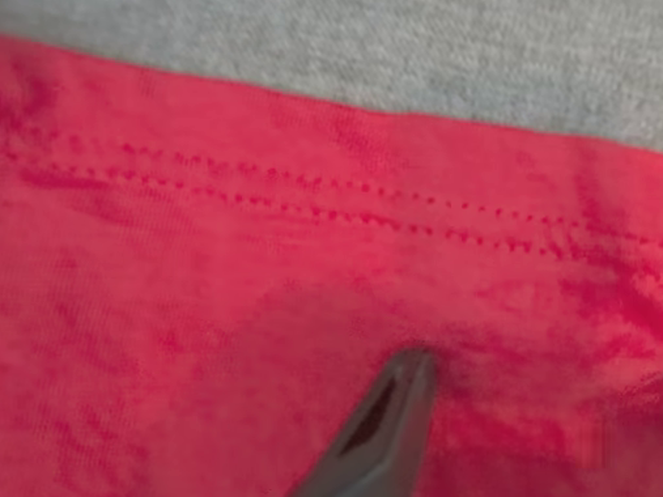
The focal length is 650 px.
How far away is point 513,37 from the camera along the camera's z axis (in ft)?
0.373

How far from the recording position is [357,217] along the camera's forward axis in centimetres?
11.1

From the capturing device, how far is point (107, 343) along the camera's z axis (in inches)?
5.04

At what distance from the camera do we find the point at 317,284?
11.3 cm

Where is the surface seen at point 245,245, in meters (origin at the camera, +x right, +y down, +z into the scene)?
(-0.014, 0.000, 0.121)

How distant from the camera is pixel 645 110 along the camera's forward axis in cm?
10.3

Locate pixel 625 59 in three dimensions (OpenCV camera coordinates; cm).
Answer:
(5.0, -3.4, 10.6)

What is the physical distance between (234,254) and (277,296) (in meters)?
0.011

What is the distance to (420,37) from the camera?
11.6 cm

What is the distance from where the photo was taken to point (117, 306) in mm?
129

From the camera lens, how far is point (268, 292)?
0.117 metres

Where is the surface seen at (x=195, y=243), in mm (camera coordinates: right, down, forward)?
(-22, 0, 124)

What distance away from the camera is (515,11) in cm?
11.4
